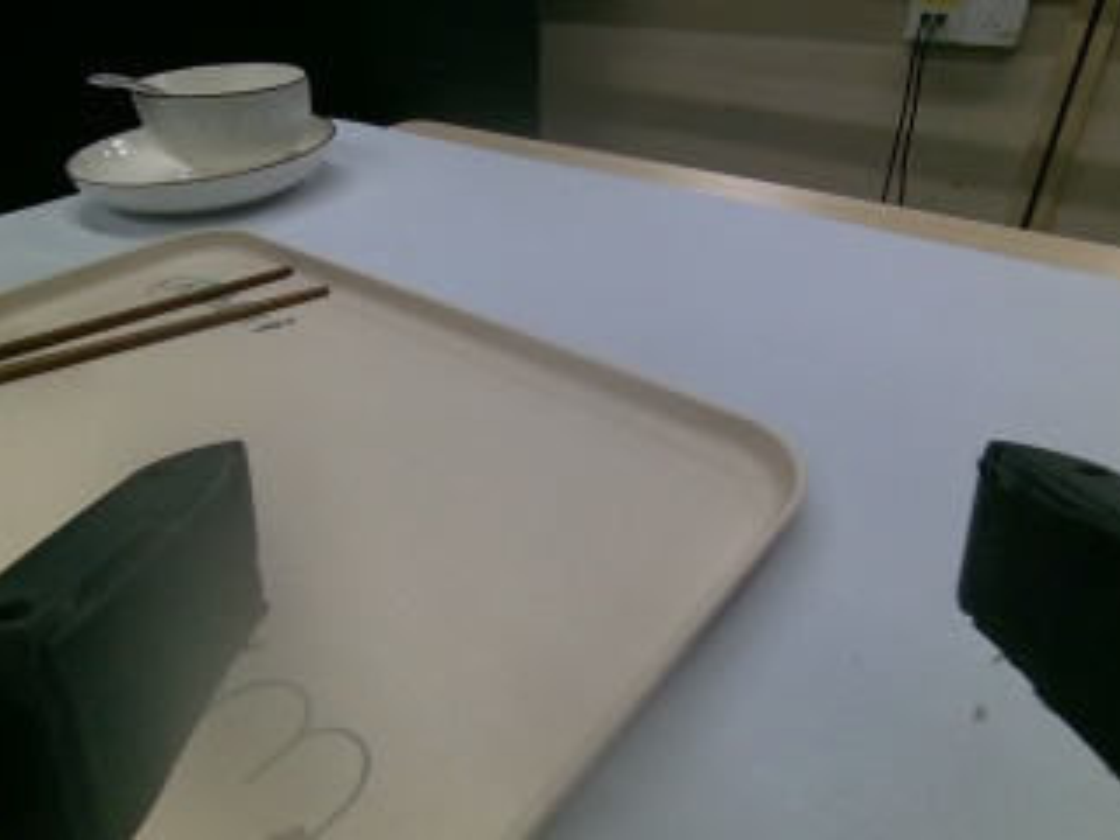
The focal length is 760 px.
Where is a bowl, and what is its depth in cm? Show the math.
Location: (229, 113)
Edge pixels: (141, 117), (309, 117)
Size in pixels = 309 - 141 = 168 px
Actual size ≈ 10.2 cm
Depth = focal length · actual size / size in pixels = 760 · 10.2 / 168 = 46.1 cm
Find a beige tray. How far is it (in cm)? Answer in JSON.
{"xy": [523, 512], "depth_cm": 23.9}
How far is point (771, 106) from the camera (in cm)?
159.5
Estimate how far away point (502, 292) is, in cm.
37.5
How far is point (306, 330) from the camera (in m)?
0.35
